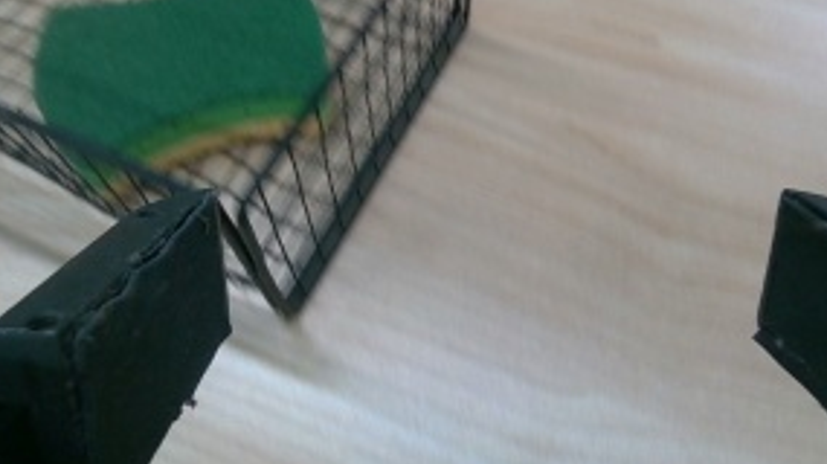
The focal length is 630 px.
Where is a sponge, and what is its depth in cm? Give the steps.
Pixel: (181, 59)
Edges: (40, 106), (324, 32)
Size in pixels = sqrt((324 - 40)^2 + (106 - 32)^2) = 293 px
Real size ≈ 10.1 cm
Distance from the camera = focal length * real size / size in pixels = 630 * 10.1 / 293 = 21.7 cm
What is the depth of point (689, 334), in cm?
20.1
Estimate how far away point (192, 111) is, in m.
0.216
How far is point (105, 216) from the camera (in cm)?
22.0
